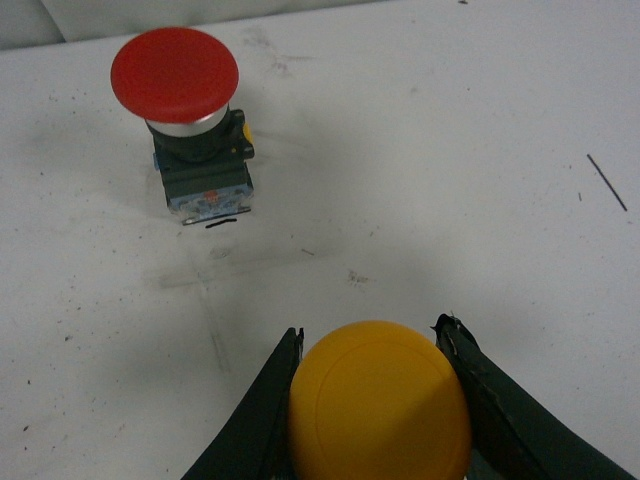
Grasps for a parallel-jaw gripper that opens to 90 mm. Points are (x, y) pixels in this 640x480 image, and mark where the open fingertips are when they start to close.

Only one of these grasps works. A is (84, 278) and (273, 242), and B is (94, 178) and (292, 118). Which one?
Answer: B

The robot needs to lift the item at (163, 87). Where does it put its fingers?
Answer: [[108, 142], [270, 113]]

